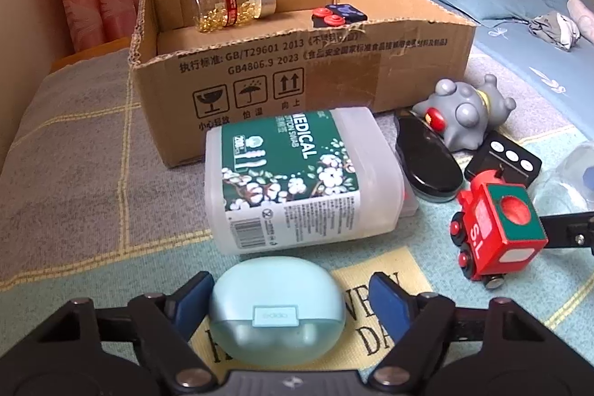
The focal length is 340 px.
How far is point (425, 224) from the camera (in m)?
0.185
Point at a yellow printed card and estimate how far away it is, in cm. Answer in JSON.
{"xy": [405, 266], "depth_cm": 16.8}
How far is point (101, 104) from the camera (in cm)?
26.2
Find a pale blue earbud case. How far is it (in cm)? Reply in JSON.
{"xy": [277, 317], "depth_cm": 12.2}
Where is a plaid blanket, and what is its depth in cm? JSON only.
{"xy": [70, 148], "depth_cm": 22.3}
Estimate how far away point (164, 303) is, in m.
0.103
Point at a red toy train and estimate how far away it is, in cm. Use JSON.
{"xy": [498, 222], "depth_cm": 12.7}
